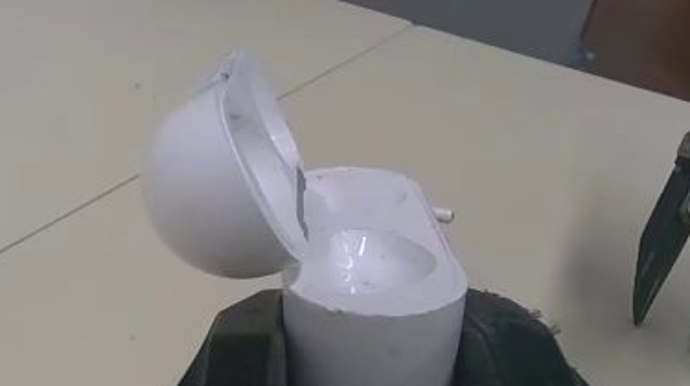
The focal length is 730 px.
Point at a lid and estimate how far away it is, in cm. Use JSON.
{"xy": [223, 173], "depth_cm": 7.4}
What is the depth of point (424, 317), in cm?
7.4
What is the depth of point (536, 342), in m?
0.075
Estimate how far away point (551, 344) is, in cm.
7.5
